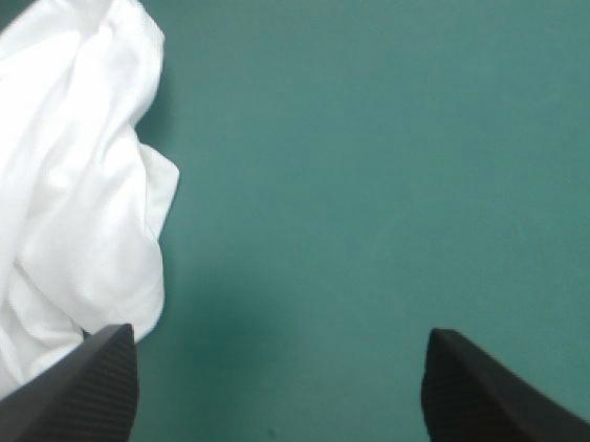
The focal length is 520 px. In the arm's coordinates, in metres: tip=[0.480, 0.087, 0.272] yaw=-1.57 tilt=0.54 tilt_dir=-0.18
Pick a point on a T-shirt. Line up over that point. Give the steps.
T-shirt: at (46, 208)
Where the gripper would land: (240, 333)
Offset right in the picture: about -0.105 m
Offset up in the picture: about 0.063 m
Picture right, in the arm's axes = (cos(yaw), sin(yaw)) = (cos(-1.57), sin(-1.57)) = (0.001, -1.000)
Picture up, in the arm's axes = (-sin(yaw), cos(yaw)) = (1.000, 0.001)
Move = offset right * picture right + offset up * picture up = -0.105 * (0.001, -1.000) + 0.063 * (1.000, 0.001) = (0.063, 0.105) m
New position = tip + move = (0.480, 0.087) + (0.063, 0.105) = (0.543, 0.192) m
Distance to move = sqrt(0.063^2 + 0.105^2) = 0.122 m
Lined up already (within 0.02 m)? 0.122 >= 0.02, so no
